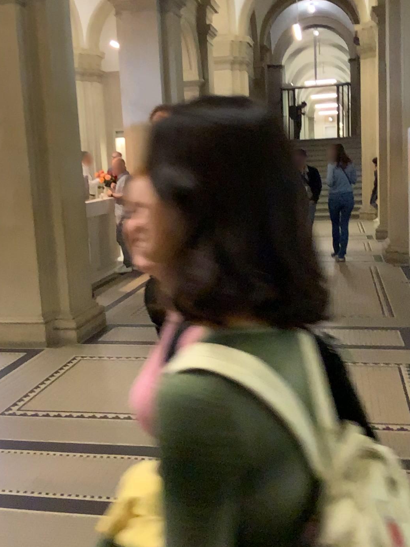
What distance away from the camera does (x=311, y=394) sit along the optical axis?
0.74 metres

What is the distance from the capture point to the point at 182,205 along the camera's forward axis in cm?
79

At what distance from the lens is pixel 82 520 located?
284 cm

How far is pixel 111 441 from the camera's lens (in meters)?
3.68

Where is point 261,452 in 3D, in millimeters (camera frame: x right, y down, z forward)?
(64, 201, 713)

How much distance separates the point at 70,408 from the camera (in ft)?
13.6

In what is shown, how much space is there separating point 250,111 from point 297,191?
0.40ft

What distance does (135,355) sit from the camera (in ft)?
16.4

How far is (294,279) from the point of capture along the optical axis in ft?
2.53

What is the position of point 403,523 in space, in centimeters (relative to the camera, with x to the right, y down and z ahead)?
(25, 31, 79)

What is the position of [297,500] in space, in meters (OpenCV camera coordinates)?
(0.11, 0.27, 0.75)

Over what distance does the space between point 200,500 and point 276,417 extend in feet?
0.42

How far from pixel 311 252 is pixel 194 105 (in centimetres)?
24

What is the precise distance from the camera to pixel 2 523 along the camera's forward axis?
2890 mm

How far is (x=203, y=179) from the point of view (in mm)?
763
